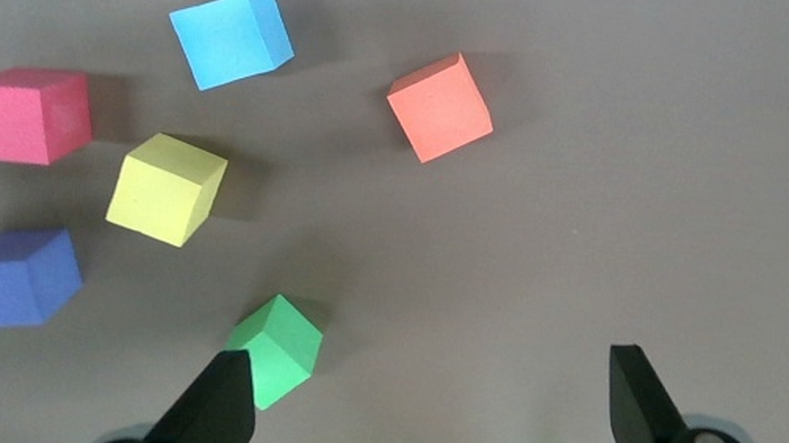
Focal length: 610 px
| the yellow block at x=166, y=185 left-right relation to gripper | left |
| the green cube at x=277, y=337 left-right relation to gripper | left |
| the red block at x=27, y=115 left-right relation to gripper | left |
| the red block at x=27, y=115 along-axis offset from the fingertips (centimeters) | 29.9 |
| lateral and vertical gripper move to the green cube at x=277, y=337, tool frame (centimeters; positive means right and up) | (-15.6, -15.8) |
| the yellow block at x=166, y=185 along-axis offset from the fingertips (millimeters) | 314 |
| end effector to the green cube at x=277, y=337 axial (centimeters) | 35.2 |
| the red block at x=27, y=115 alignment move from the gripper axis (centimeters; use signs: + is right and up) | (-32.1, 4.2) |
